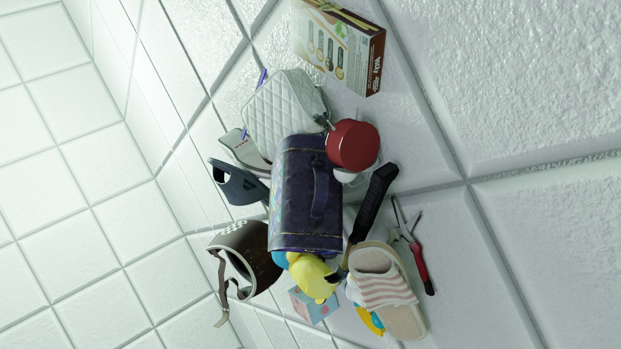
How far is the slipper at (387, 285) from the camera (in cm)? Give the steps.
Opposite edges: (365, 241), (408, 341)
Real span across the line of sight: about 20.3 cm
Apparent span = sqrt((408 - 365)^2 + (341 - 241)^2) = 109 px
Focal length: about 450 px
Distance = focal length * real span / apparent span = 450 * 20.3 / 109 = 83.8 cm
